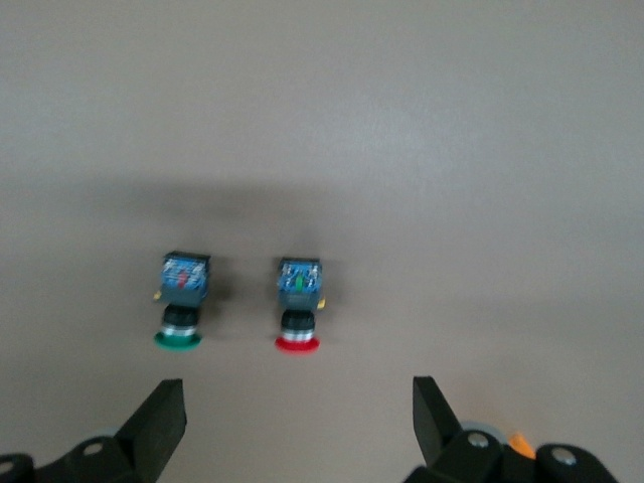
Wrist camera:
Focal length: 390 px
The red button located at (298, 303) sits 32.4 cm from the camera.
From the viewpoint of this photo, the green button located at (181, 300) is 32.3 cm away.
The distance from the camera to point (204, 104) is 31.9 cm.
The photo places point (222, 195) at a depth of 33.4 cm.
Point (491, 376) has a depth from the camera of 36.8 cm.
